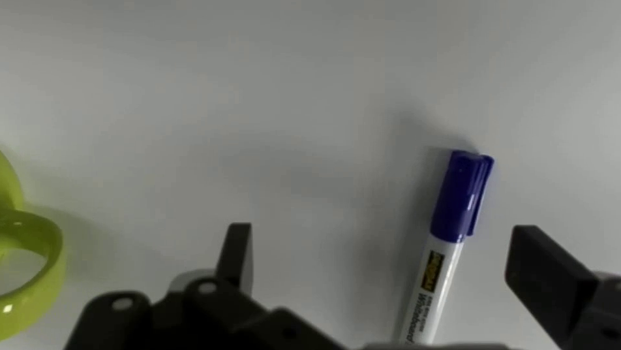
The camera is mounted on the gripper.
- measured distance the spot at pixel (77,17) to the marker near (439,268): 18 cm.
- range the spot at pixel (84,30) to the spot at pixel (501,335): 24 cm.
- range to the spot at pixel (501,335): 24 cm.
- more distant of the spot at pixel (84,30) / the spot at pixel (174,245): The spot at pixel (174,245).
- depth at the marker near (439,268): 21 cm.
